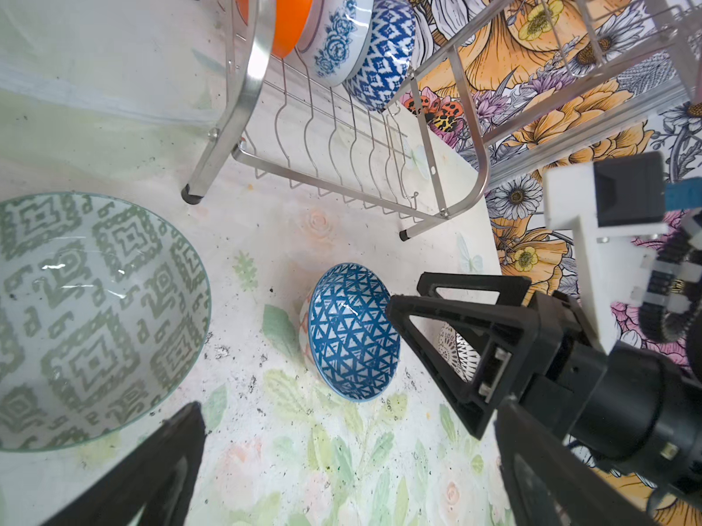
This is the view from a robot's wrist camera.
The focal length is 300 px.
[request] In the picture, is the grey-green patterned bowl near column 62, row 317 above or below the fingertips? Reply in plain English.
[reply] In the picture, the grey-green patterned bowl near column 62, row 317 is above the fingertips.
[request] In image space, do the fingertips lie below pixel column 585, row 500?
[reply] No.
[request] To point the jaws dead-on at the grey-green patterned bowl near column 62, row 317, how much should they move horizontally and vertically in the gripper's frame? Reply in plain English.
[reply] In the gripper frame, pointing the fingers straight at the grey-green patterned bowl near column 62, row 317 calls for a shift of 0.171 m to the left and 0.025 m down.
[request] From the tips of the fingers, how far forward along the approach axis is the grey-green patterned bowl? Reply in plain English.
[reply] The fingertips would draw level with the grey-green patterned bowl after a forward move of 0.083 m.
